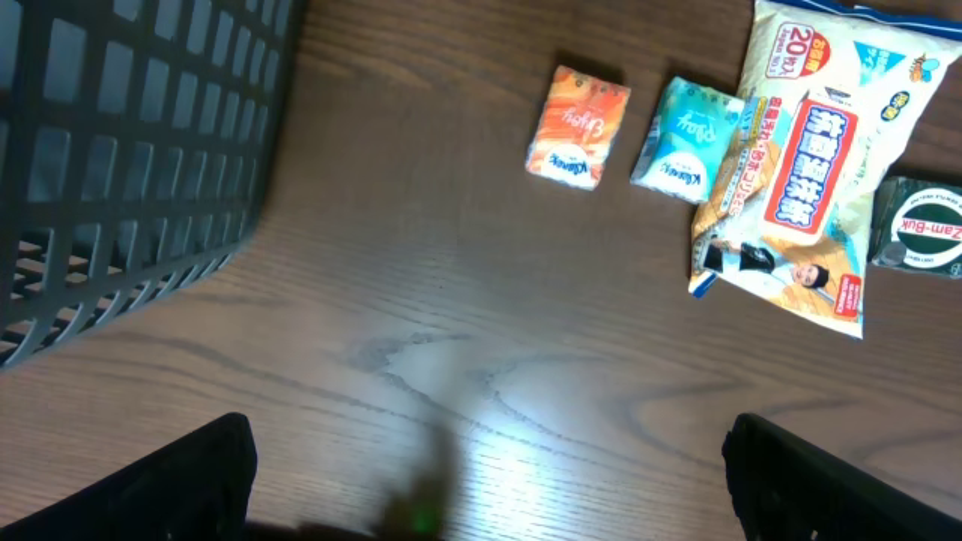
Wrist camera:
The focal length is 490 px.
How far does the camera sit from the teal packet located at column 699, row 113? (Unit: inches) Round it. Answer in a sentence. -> I'd estimate 13 in.
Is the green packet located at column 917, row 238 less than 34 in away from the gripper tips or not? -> yes
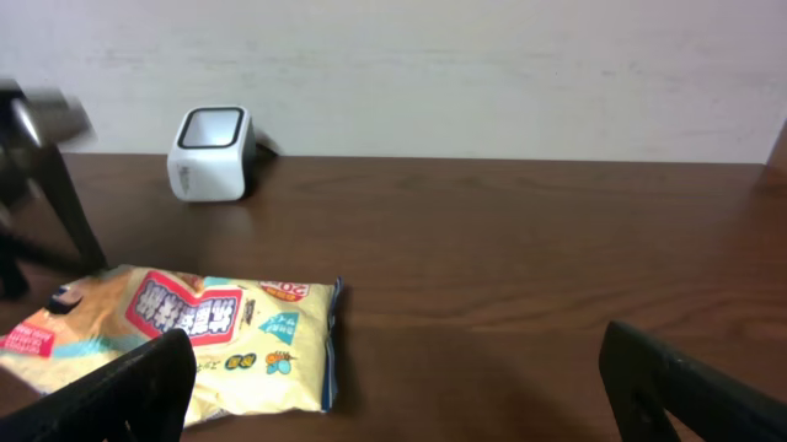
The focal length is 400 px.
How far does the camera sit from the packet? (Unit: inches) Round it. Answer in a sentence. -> I'd estimate 10 in.
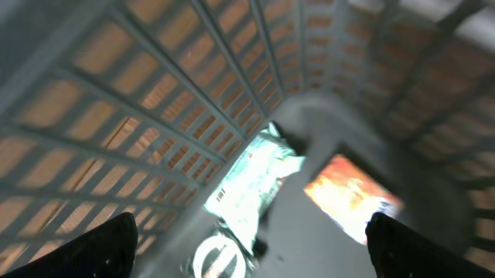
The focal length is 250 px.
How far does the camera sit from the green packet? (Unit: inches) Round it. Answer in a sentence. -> I'd estimate 10 in.
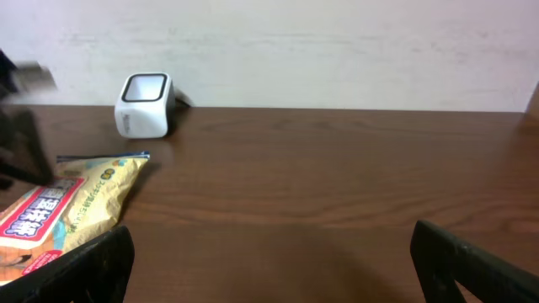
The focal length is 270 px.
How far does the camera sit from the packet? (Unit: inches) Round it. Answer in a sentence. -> I'd estimate 11 in.
